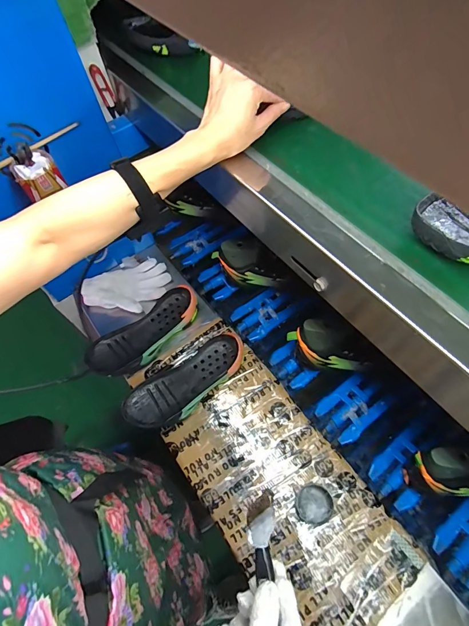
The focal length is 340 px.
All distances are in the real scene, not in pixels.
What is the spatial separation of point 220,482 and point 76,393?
0.963 meters

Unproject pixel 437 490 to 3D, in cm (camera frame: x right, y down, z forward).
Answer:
(32.8, 28.5, 55.4)

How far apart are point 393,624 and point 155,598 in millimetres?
362

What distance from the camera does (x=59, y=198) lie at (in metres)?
0.371

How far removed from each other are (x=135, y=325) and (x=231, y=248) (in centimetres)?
26.6

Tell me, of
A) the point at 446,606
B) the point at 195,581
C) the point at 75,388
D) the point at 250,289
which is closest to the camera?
the point at 446,606

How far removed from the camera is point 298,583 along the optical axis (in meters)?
0.532

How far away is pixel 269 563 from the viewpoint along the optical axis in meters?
0.354

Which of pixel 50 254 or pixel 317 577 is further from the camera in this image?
pixel 317 577

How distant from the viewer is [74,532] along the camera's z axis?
0.349 m

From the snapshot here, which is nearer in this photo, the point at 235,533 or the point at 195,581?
the point at 235,533

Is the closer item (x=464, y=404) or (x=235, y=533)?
(x=235, y=533)

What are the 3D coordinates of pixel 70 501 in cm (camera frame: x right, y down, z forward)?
(-18.0, 20.6, 37.6)

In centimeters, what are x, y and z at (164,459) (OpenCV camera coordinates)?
(-25.4, 52.9, 124.5)

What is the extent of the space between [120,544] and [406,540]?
1.474ft

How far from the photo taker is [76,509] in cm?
37.3

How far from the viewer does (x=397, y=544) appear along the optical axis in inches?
21.57

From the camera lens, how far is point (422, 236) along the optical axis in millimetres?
336

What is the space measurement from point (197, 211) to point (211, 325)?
1.087 feet

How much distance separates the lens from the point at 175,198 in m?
0.876

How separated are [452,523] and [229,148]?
2.295 ft

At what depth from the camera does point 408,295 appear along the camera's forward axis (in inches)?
13.41

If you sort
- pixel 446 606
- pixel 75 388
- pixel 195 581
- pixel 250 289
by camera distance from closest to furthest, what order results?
pixel 446 606 < pixel 195 581 < pixel 250 289 < pixel 75 388
